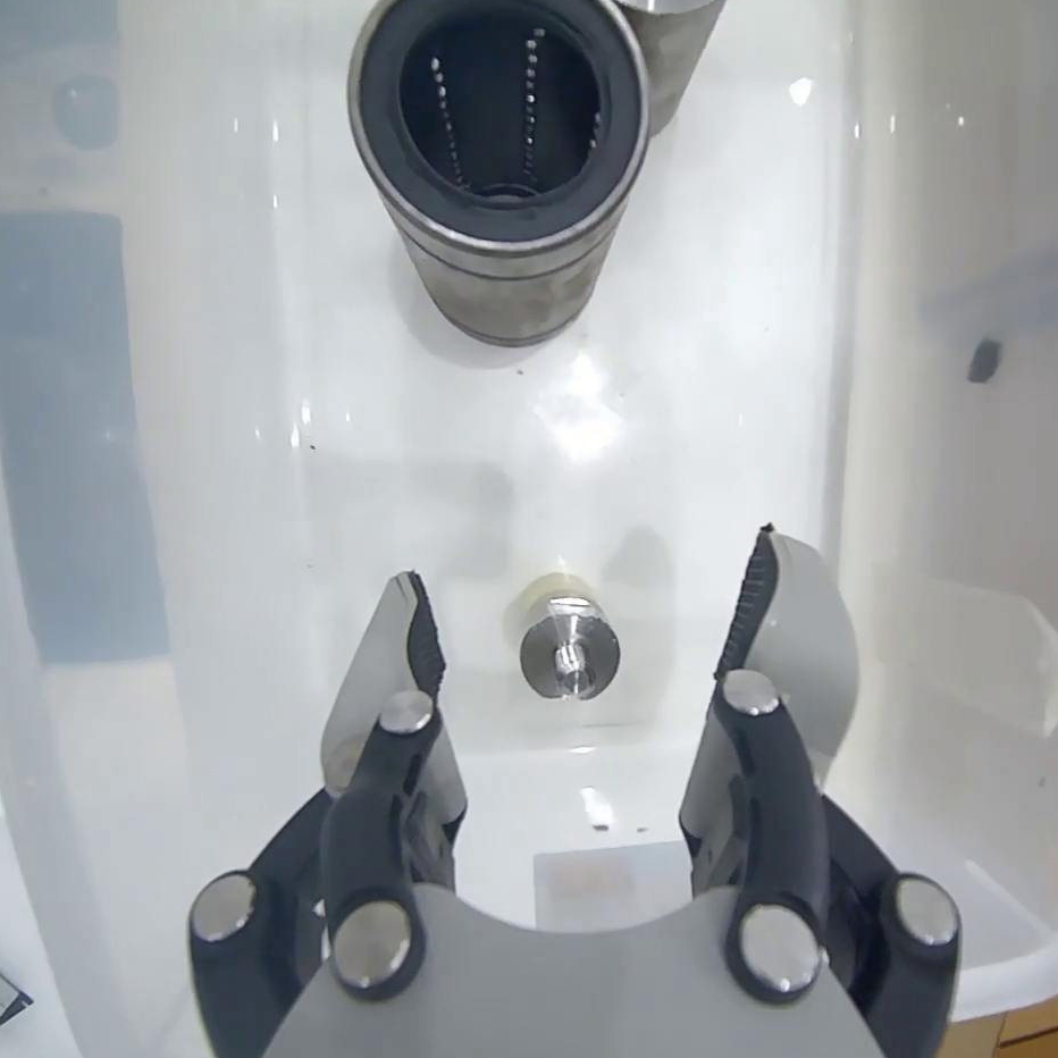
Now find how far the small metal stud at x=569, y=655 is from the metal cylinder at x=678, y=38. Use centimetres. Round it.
around 14 cm
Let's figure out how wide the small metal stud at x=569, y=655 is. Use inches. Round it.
around 1 in
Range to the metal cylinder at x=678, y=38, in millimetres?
around 114 mm
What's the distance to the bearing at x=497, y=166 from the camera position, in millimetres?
around 133 mm
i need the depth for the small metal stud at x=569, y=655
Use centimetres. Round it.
around 13 cm
